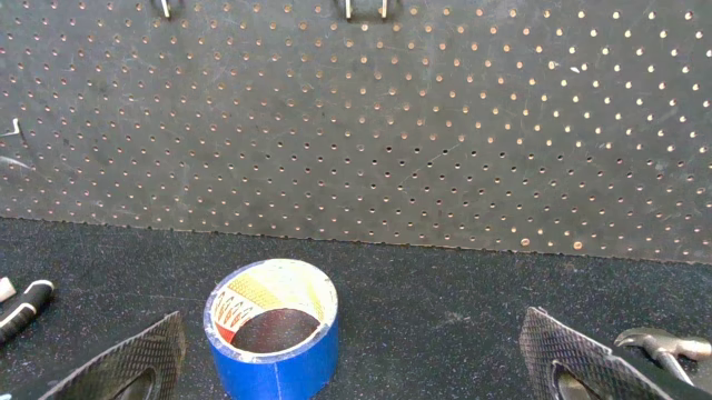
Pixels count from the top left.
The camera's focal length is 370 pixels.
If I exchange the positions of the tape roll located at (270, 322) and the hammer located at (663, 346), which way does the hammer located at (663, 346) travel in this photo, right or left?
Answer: Left.
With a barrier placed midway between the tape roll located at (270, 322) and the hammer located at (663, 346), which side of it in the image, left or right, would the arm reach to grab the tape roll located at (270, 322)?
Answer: Left.
